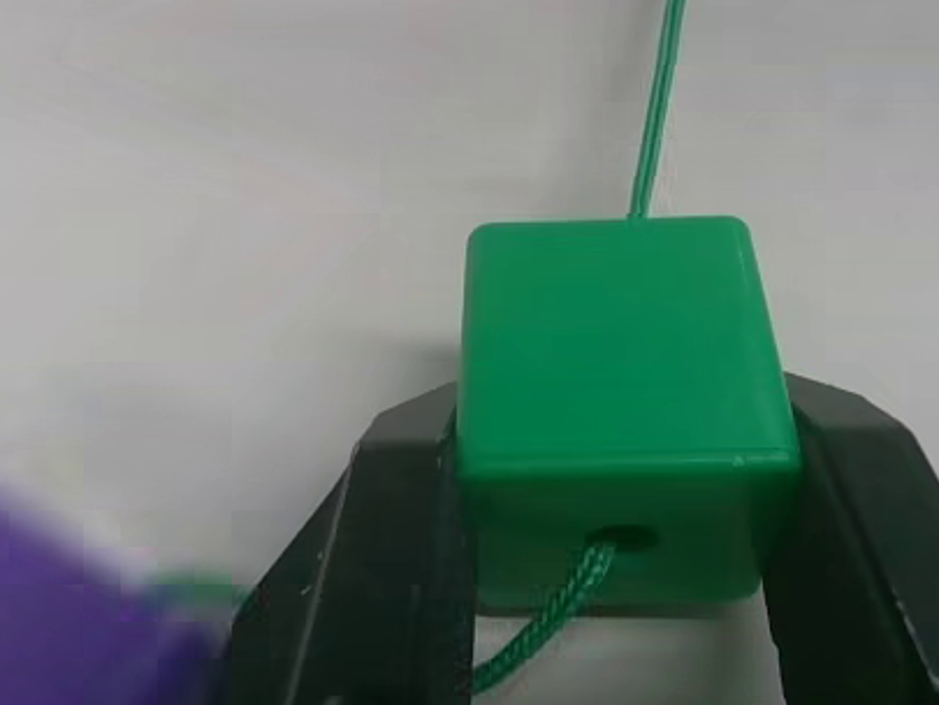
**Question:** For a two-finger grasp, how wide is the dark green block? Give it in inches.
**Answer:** 1.1 in

